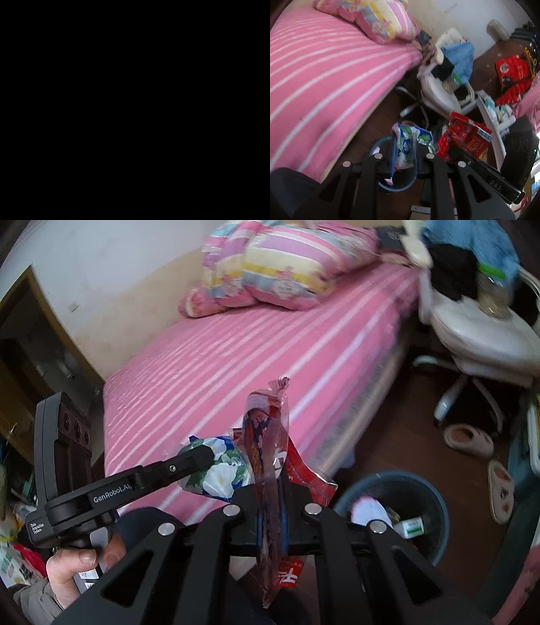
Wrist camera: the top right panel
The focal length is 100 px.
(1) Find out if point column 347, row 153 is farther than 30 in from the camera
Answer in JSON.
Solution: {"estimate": false}
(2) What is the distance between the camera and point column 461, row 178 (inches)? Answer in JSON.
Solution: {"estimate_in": 2.0}
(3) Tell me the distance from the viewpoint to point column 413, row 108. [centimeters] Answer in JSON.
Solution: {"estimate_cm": 106.1}
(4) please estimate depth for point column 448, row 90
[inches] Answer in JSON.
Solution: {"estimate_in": 36.6}
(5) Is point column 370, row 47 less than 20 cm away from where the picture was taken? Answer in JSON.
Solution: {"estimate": false}
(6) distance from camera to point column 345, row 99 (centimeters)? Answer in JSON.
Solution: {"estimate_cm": 26.4}
